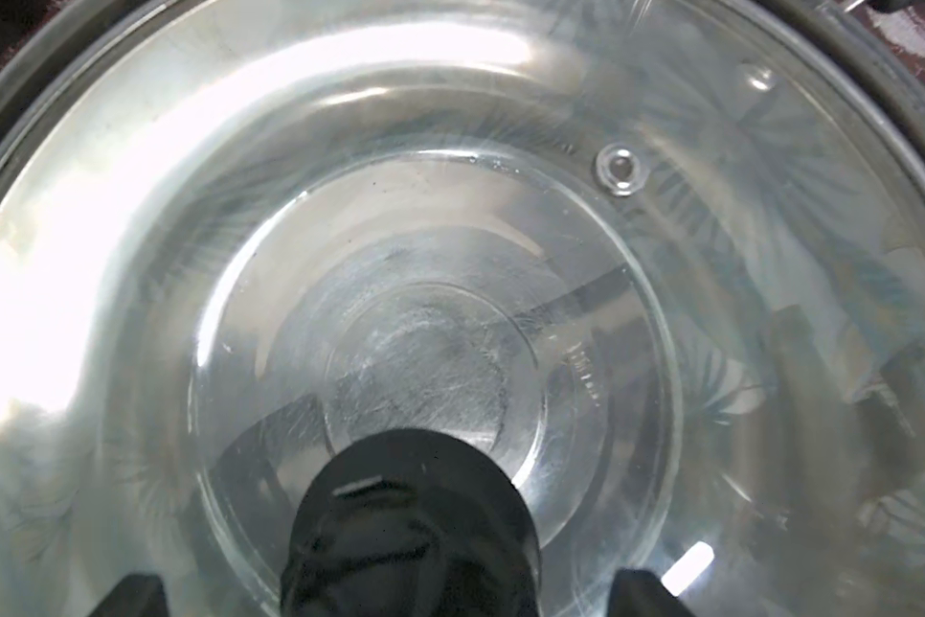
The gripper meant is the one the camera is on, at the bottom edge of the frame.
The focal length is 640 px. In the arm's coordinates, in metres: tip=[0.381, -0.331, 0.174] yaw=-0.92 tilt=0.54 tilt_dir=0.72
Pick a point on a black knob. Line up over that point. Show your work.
Black knob: at (406, 616)
Where the gripper would land: (386, 596)
Gap right in the image: about 0.003 m
Gap up in the image: about 0.000 m
Image right, in the arm's axes = (cos(yaw), sin(yaw)) = (cos(-0.92), sin(-0.92)) = (0.606, -0.796)
Image up, in the arm's axes = (-sin(yaw), cos(yaw)) = (0.796, 0.606)
Move = gap right * image right + gap up * image up = 0.003 * (0.606, -0.796) + 0.000 * (0.796, 0.606) = (0.002, -0.002) m
Goal = tip + move = (0.381, -0.331) + (0.002, -0.002) = (0.383, -0.333) m
Distance to move = sqrt(0.002^2 + (-0.002)^2) = 0.003 m
Lined up already (within 0.02 m)? 0.003 < 0.02, so yes
